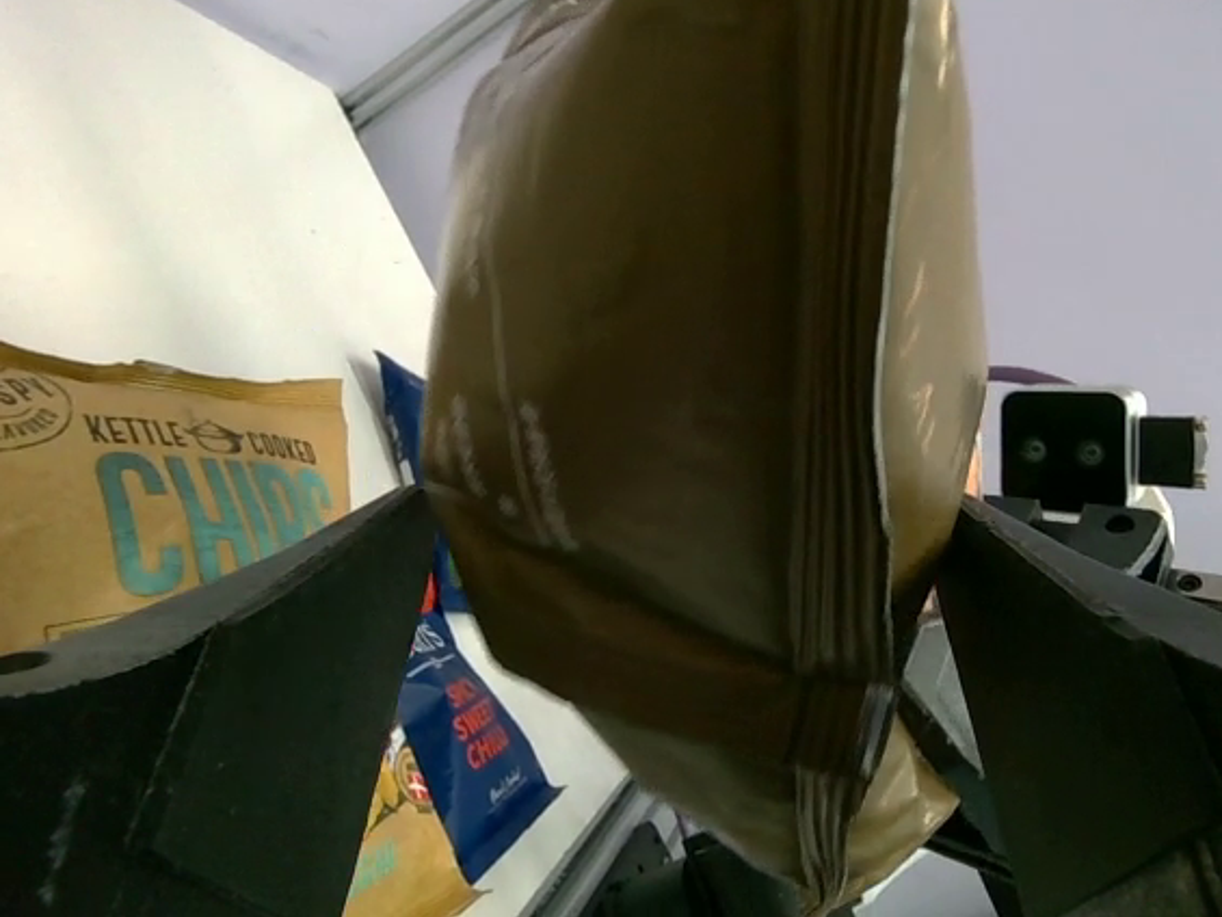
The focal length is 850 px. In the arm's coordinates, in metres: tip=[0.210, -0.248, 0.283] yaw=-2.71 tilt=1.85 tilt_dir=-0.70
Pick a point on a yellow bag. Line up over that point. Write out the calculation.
Yellow bag: pixel (412, 876)
Spot straight below the gripper: left of the image
Error right in the image ≈ 0.131 m
Error up in the image ≈ 0.124 m
Image right, in the arm's axes = (cos(yaw), sin(yaw)) = (cos(-2.71), sin(-2.71)) = (-0.908, -0.418)
Image up, in the arm's axes = (-sin(yaw), cos(yaw)) = (0.418, -0.908)
Move = error right × image right + error up × image up = 0.131 × (-0.908, -0.418) + 0.124 × (0.418, -0.908) = (-0.067, -0.167) m
Goal = tip + move = (0.210, -0.248) + (-0.067, -0.167) = (0.143, -0.415) m
Distance to move = √((-0.067)² + (-0.167)²) = 0.180 m
Lined up before the move (within 0.02 m)? 0.180 ≥ 0.02, so no
